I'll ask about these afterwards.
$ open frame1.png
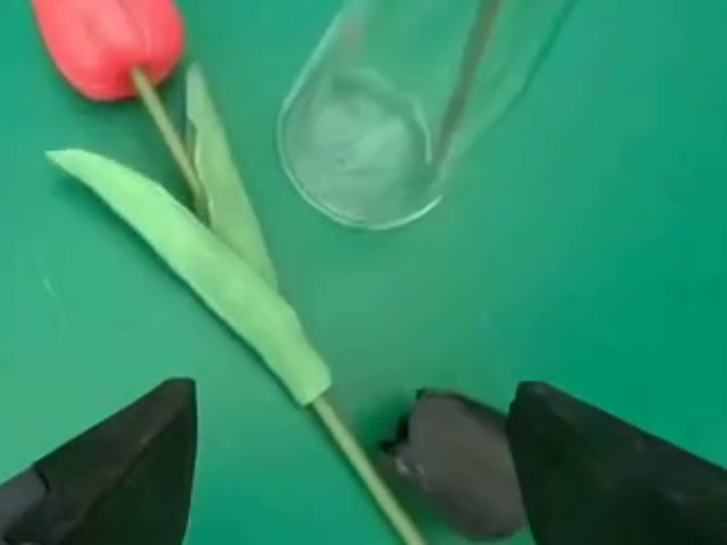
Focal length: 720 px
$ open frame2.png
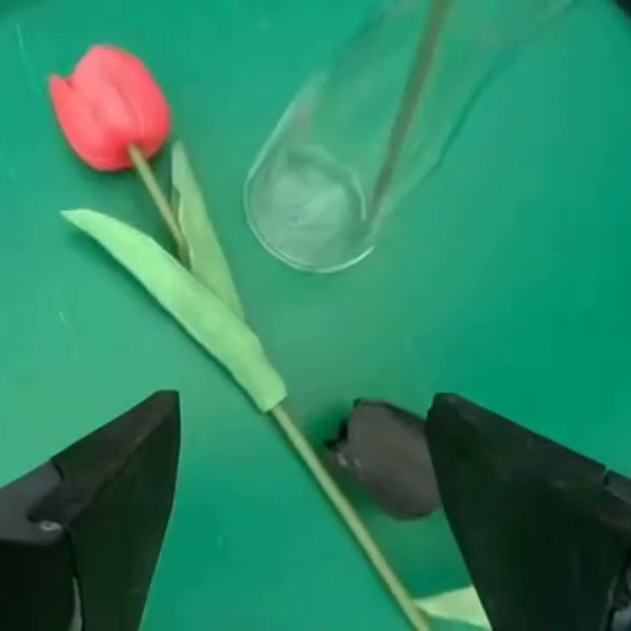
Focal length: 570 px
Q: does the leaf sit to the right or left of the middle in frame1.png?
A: Left.
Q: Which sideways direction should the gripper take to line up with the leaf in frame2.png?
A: Left.
